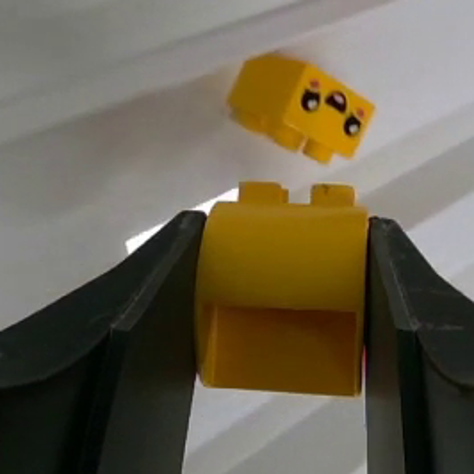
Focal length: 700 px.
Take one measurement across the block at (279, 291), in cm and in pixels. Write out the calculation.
Actual span ≈ 4.2 cm
Edge pixels: (276, 391), (284, 189)
Apparent span = √((284 − 276)² + (391 − 189)²) = 202 px
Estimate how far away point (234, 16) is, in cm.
21.7
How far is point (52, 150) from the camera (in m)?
0.194
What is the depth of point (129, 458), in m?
0.087
